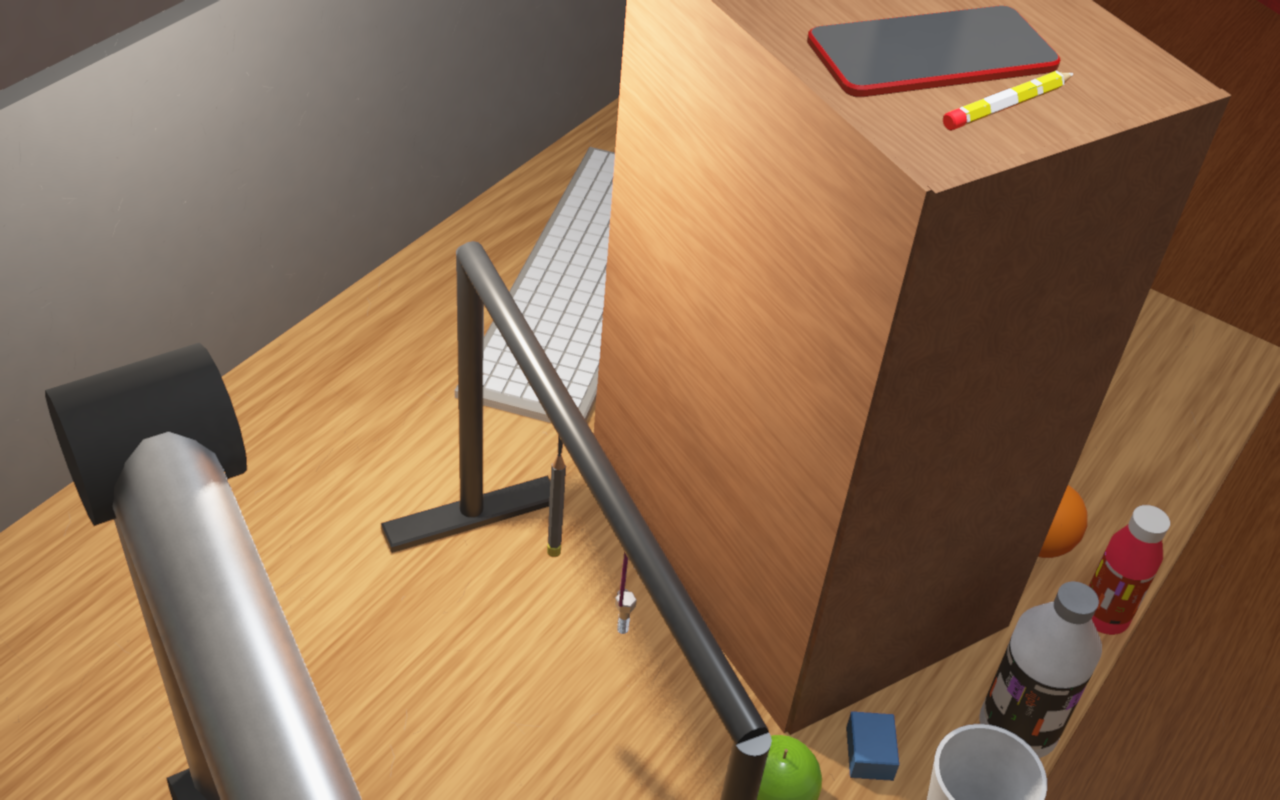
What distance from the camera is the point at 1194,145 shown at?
0.925 meters

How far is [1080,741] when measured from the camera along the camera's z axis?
2.293 m

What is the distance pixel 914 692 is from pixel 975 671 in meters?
0.061

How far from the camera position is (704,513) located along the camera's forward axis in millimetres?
1195

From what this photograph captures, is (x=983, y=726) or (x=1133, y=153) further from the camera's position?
(x=983, y=726)

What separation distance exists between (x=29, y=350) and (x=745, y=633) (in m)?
0.629

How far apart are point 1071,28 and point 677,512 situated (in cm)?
50.5

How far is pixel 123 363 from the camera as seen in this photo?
4.297 feet

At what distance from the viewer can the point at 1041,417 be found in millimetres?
1060

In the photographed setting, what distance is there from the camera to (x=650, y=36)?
3.364 ft

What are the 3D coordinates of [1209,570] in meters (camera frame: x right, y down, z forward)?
(0.987, 0.296, 2.562)

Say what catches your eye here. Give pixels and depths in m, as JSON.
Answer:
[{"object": "bottle", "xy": [1045, 669], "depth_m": 1.116}, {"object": "block", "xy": [872, 746], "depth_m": 1.165}]

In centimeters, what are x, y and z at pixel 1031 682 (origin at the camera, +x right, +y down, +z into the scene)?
(30.0, 21.7, 113.3)

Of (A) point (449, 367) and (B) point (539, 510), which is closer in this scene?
(B) point (539, 510)

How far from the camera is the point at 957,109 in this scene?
2.810 ft

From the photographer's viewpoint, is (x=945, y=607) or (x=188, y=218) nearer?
(x=945, y=607)

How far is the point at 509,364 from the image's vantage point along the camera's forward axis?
4.769 ft

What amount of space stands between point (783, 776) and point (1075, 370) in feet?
1.202
